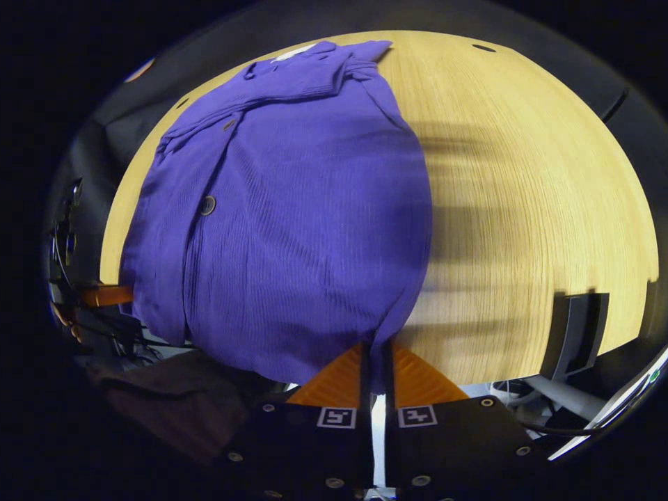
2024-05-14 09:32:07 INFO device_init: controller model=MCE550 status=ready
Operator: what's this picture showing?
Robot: A wrist-camera view of a gripper with orange fingers at the edge of a purple buttoned garment laid on a light wood table.
Operator: Find the depth of the point at (438, 100).
Robot: 154 mm
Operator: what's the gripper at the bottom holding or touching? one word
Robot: Fabric
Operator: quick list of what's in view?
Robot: Purple garment, buttons, wood table, orange-fingered gripper, black-and-white markers
Operator: What's the range from the camera to the point at (220, 211)?
Robot: 172 mm
Operator: quick q: the table at pixel (535, 209) under 200 mm from the cam? Reply YES or NO.
Robot: YES
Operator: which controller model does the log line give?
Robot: MCE550
Operator: The point at (307, 198) to the table at pixel (535, 209), how far?
Robot: 168 mm
